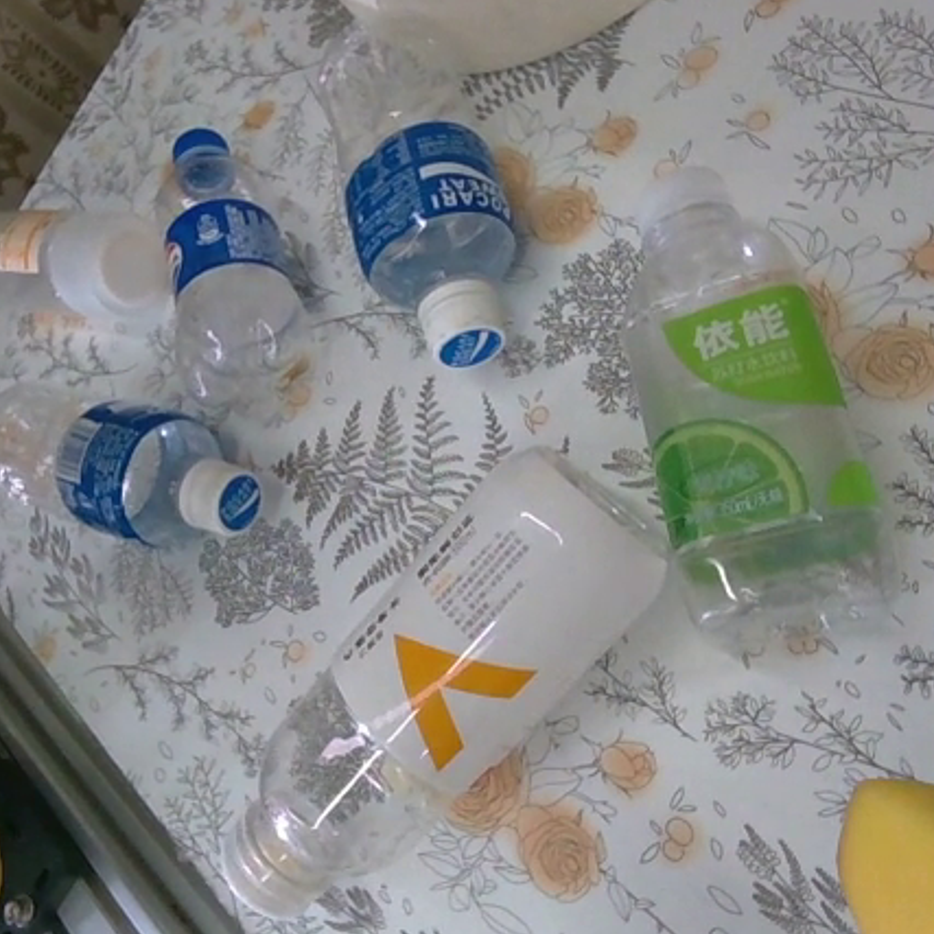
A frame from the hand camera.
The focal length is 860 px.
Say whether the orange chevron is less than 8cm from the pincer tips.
No

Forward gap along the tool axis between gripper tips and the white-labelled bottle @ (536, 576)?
15.2cm

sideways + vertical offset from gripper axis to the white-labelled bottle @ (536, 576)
Right 3.8cm, down 5.5cm

